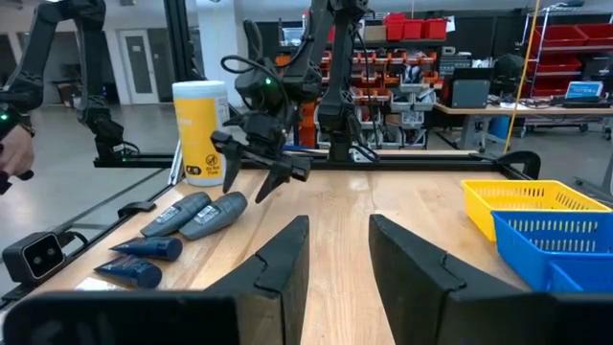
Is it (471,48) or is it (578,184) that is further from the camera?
(471,48)

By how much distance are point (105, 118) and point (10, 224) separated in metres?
2.27

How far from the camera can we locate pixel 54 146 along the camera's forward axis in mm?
4201

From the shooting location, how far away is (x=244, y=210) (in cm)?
51.5

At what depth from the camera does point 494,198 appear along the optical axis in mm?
504

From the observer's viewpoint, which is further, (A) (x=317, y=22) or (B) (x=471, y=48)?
(B) (x=471, y=48)

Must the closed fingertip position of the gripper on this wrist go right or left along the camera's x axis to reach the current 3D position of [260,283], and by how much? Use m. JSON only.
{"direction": "left", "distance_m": 0.020}

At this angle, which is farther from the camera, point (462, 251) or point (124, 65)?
point (124, 65)

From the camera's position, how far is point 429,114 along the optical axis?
7.488ft

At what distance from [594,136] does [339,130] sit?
201.22 inches

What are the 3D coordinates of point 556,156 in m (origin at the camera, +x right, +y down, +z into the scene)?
(2.745, -0.193, 3.386)

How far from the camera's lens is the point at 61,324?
3.5 centimetres

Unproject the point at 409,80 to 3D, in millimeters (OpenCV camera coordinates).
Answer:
(718, -657, 2178)

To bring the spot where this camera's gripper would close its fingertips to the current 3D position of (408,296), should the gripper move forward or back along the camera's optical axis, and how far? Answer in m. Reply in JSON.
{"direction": "back", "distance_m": 0.036}

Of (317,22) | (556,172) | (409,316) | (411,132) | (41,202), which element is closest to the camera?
(409,316)

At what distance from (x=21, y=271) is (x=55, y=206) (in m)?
2.80

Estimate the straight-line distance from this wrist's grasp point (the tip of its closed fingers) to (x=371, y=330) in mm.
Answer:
236

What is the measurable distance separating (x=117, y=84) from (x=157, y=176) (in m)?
2.76

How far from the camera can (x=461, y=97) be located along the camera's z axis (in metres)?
2.12

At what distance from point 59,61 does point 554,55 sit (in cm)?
695.6

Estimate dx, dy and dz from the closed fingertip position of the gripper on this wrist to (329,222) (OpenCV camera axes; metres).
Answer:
(0.025, 0.060, 0.391)

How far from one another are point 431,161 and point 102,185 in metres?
3.18

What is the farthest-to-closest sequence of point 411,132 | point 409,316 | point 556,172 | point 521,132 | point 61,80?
point 61,80 → point 521,132 → point 556,172 → point 411,132 → point 409,316

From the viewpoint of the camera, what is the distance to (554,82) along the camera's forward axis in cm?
394.5

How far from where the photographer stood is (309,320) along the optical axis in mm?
311

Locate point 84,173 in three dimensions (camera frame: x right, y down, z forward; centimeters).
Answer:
(-237.3, -0.2, 326.3)

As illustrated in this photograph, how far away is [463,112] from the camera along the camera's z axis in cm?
210.3
